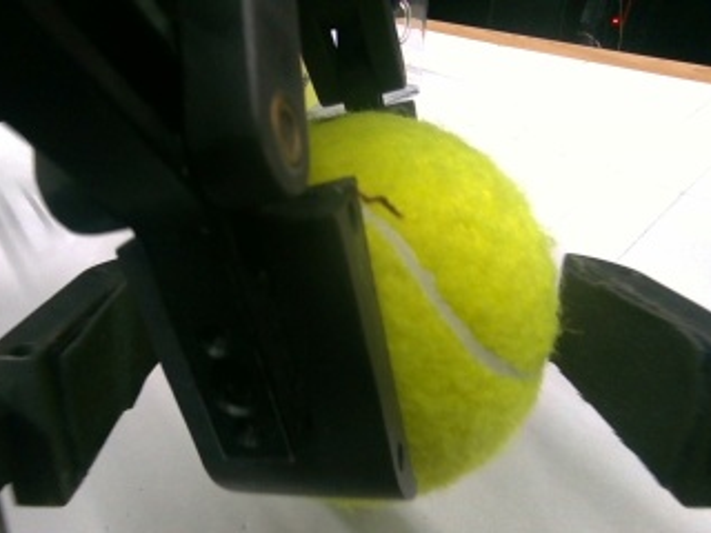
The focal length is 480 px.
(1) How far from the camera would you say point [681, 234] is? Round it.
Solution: 9 in
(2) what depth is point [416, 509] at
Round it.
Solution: 5 in
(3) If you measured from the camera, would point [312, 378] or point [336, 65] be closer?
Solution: point [312, 378]
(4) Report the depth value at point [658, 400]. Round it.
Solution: 3 in
